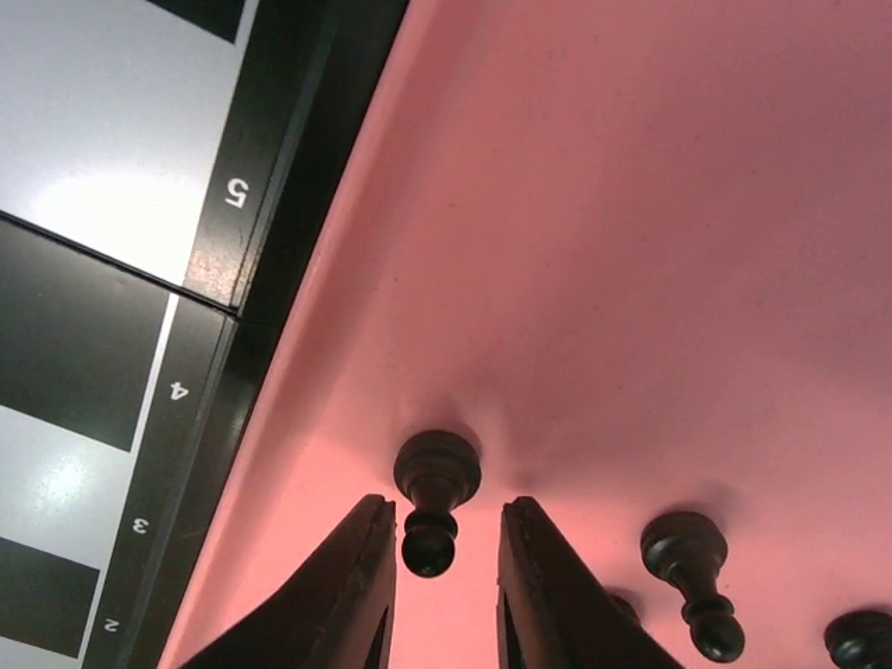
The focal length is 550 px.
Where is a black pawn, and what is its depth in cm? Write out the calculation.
Position in the image: (438, 466)
Edges: (437, 431), (437, 574)
Size in the image = 574 − 431 = 143 px
Physical size ≈ 2.4 cm
Distance from the camera = focal length × physical size ÷ size in the image = 550 × 2.4 ÷ 143 = 9.2 cm
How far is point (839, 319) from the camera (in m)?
0.084
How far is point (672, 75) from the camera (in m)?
0.069
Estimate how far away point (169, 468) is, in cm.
8.9
